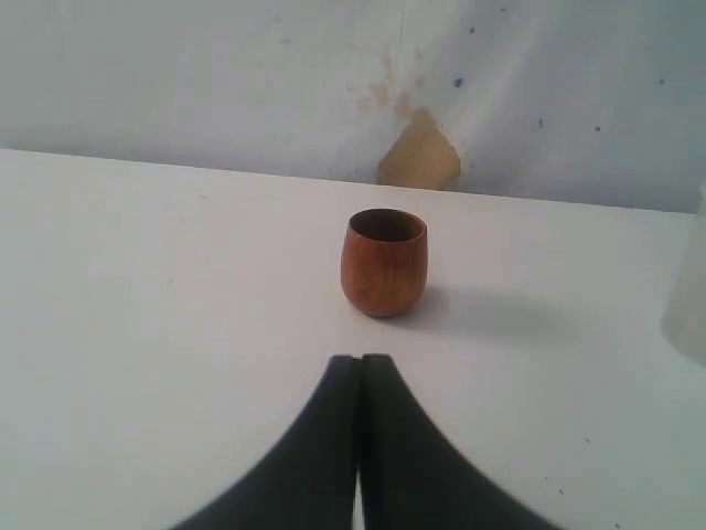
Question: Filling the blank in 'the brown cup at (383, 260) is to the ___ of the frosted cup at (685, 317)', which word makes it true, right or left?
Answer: left

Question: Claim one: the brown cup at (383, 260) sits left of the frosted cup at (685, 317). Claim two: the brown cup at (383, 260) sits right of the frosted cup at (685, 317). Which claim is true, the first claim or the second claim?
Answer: the first claim

